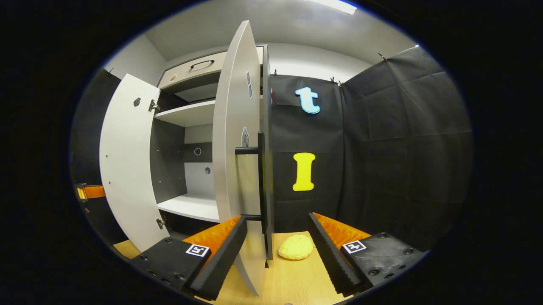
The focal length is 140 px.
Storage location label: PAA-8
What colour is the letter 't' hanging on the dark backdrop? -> Light blue
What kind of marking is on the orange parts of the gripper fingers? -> Each has a square black-and-white tag marker on it.
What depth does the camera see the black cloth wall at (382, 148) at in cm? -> 66 centimeters.
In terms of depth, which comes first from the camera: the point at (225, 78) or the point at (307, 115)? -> The point at (225, 78).
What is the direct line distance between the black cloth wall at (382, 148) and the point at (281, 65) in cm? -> 130 centimeters.
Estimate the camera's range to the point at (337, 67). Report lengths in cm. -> 124 centimeters.
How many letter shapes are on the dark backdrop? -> There are two letter shapes on the backdrop.
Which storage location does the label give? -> The label gives storage location PAA-8.
